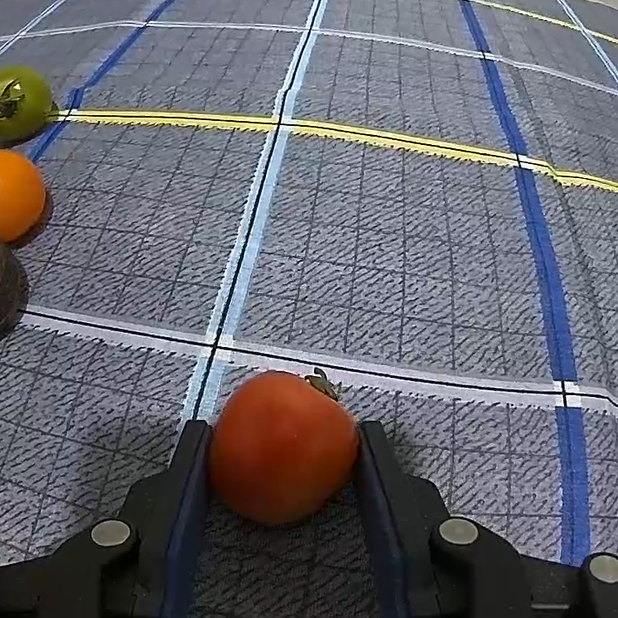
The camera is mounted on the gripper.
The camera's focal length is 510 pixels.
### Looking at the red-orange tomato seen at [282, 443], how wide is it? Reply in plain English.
A grasp on the red-orange tomato seen at [282, 443] requires a jaw opening of about 1.2 inches.

